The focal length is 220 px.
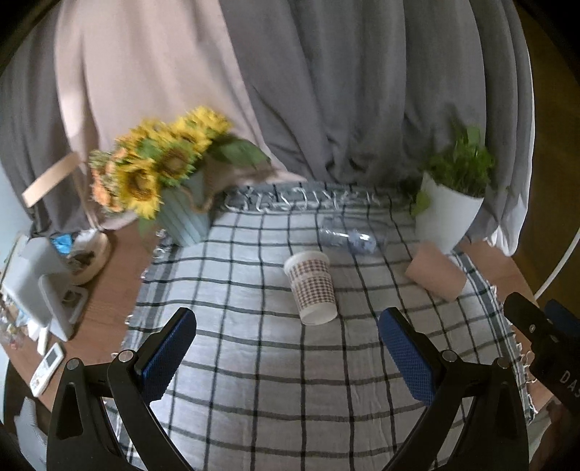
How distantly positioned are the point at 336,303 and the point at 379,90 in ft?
1.298

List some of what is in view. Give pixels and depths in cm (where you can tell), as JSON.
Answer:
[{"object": "sunflower vase", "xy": [181, 213], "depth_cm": 39.6}, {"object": "remote", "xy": [47, 367]}, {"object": "checked cloth", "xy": [253, 362], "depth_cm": 28.0}, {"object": "brown check band", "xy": [312, 286]}]

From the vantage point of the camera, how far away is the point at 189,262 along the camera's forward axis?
0.427 metres

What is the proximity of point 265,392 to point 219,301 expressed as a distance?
17.1cm

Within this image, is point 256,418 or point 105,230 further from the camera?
point 105,230

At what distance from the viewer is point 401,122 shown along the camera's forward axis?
367 mm

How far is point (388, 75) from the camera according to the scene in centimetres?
28.7

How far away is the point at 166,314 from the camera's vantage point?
1.097ft

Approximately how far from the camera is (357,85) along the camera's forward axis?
354mm

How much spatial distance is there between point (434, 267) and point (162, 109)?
62.3 cm

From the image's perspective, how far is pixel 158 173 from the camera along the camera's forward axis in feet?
0.892

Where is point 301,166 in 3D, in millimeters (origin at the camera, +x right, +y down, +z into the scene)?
(37, -200, 539)

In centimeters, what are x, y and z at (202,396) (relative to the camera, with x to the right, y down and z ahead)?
(-11.7, 20.7, 23.9)

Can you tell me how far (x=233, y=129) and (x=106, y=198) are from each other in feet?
0.966

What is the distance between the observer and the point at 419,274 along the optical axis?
327mm

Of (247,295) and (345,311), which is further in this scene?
(247,295)

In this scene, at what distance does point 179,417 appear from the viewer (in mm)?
211

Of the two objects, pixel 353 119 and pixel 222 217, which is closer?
pixel 353 119
